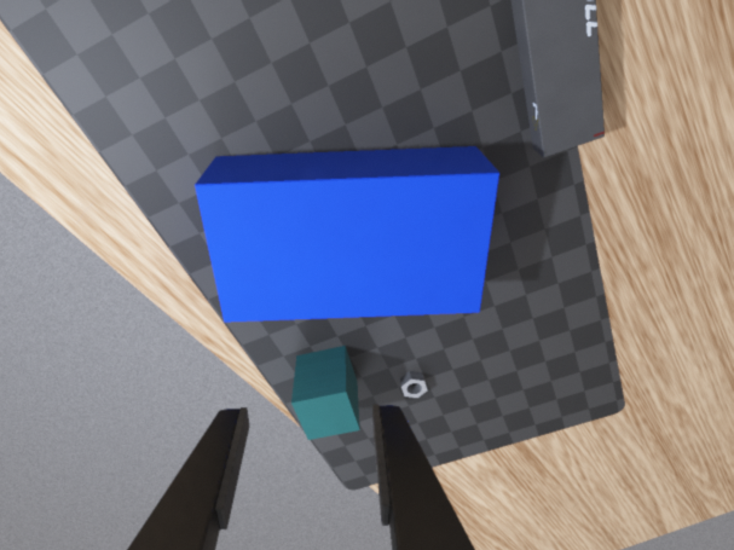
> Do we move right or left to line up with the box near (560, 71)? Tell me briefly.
With respect to the fingers, the box near (560, 71) is located on the right.
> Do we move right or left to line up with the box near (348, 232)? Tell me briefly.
With respect to the fingers, the box near (348, 232) is located on the right.
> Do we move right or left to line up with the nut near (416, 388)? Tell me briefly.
With respect to the fingers, the nut near (416, 388) is located on the right.
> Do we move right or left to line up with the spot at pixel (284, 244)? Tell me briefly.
With respect to the fingers, the spot at pixel (284, 244) is located on the left.
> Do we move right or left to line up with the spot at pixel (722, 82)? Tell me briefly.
With respect to the fingers, the spot at pixel (722, 82) is located on the right.
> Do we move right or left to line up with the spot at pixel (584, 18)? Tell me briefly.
With respect to the fingers, the spot at pixel (584, 18) is located on the right.
